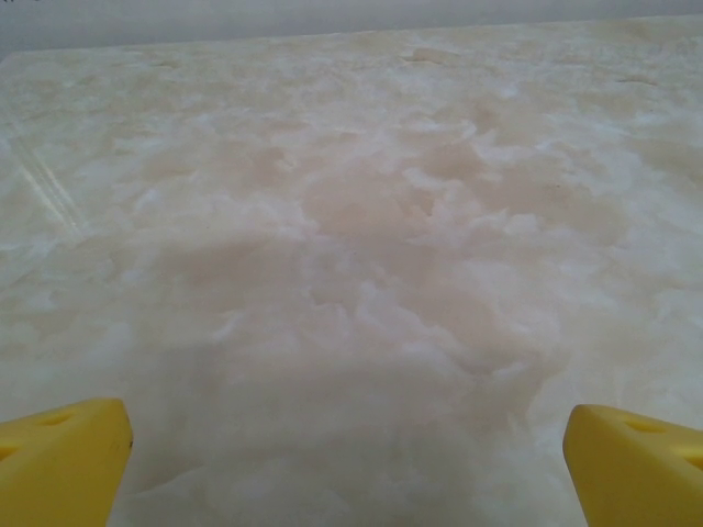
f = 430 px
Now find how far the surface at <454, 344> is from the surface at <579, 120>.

A straight line from the surface at <579, 120> to the surface at <454, 344> would be 200 millimeters long.

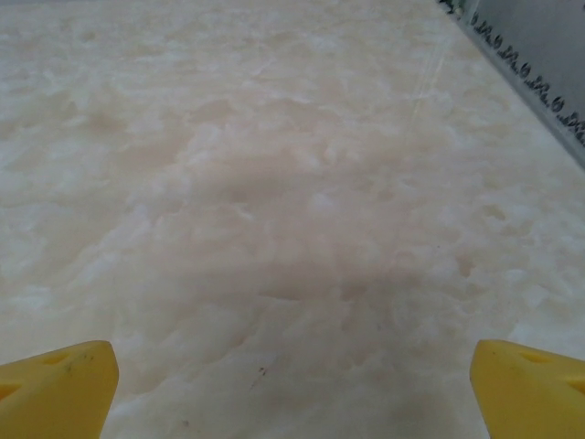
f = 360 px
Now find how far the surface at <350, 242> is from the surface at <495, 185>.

A straight line from the surface at <495, 185> to the surface at <350, 242> would be 112 millimeters long.

